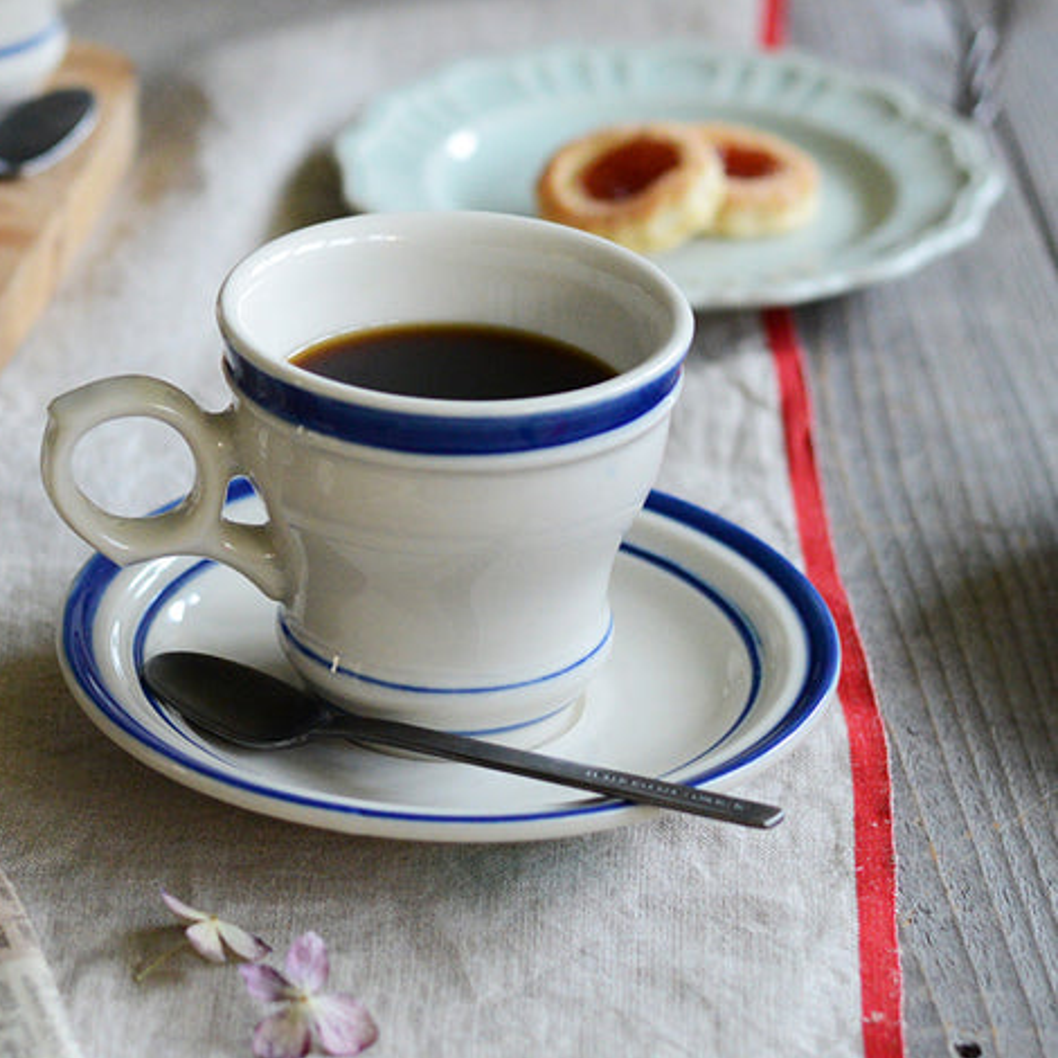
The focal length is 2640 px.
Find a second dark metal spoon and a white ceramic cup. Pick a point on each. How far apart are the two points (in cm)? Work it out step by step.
Second dark metal spoon: at (309, 719), depth ~ 46.5 cm
White ceramic cup: at (417, 478), depth ~ 43.7 cm
Gap across the image ~ 4.7 cm
Depth gap = 46.5 - 43.7 = 2.8 cm
Straight-line distance = sqrt(gap across the image**2 + depth gap**2) = sqrt(4.7**2 + 2.8**2) = 5.5 cm
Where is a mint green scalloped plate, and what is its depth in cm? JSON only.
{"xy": [786, 93], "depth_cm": 80.8}
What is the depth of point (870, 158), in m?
0.766
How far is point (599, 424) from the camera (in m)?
0.439
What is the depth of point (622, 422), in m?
0.442
